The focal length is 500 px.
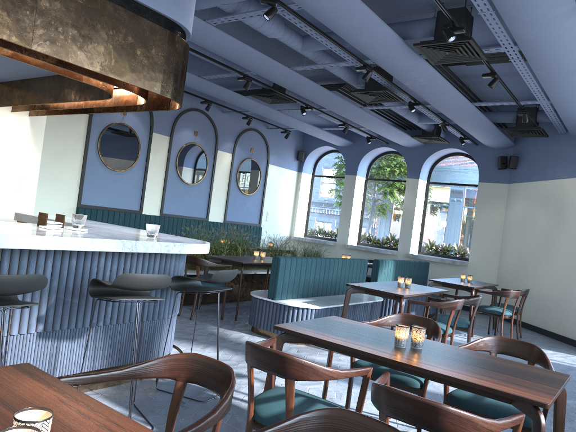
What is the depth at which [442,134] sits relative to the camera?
422 inches

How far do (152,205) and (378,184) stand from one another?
562 cm

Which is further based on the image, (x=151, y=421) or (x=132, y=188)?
(x=132, y=188)

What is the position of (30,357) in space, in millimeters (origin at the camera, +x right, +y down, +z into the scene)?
(-1618, 889, 3136)

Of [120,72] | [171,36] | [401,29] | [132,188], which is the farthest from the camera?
[132,188]

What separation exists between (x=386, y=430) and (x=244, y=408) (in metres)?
2.26

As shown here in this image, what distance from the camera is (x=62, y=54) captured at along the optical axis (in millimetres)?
3181

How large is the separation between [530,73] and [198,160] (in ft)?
21.0

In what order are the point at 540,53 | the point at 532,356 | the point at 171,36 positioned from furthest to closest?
the point at 540,53 → the point at 171,36 → the point at 532,356

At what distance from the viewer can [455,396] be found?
2.97 meters

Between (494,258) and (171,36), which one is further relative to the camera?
(494,258)

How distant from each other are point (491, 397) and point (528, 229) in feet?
25.6

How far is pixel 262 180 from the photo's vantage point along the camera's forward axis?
39.3ft

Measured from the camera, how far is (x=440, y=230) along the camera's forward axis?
1131cm

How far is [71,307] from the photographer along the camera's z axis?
3.32 meters

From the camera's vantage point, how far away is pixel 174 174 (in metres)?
9.78

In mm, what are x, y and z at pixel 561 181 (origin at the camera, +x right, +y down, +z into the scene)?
(4685, -583, 8540)

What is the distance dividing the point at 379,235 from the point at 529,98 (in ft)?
16.1

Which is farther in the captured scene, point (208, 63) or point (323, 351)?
point (208, 63)

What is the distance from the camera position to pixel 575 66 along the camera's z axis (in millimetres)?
5324

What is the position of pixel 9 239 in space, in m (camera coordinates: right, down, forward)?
(-1.52, 0.13, 2.72)

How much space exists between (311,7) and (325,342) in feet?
10.9

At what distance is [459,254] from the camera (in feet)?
36.1
